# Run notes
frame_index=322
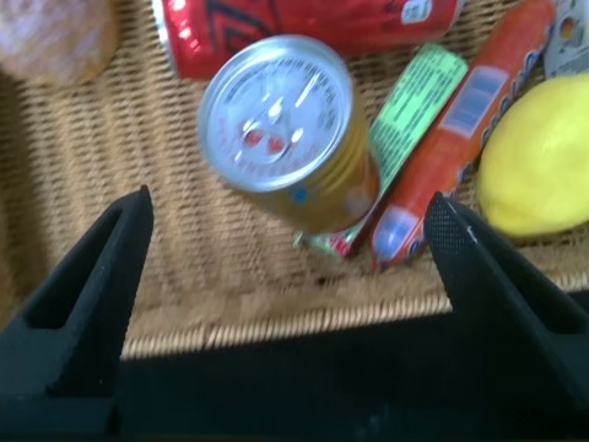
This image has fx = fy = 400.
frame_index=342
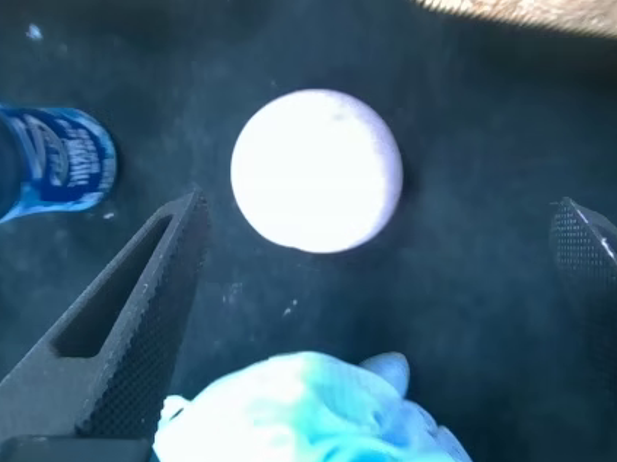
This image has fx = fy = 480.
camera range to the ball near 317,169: 17.3 cm
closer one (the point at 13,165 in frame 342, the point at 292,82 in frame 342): the point at 13,165 in frame 342
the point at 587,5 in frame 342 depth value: 16.4 cm
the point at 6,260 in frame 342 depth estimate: 25.7 cm
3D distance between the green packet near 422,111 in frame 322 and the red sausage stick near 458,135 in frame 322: 2.3 cm
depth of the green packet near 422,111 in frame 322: 22.7 cm
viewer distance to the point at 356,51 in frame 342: 20.8 cm
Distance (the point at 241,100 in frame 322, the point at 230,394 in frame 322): 18.3 cm
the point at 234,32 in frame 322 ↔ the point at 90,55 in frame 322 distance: 8.6 cm
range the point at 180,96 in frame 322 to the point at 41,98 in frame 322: 8.6 cm
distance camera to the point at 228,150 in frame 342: 22.6 cm
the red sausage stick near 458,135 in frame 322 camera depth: 22.3 cm
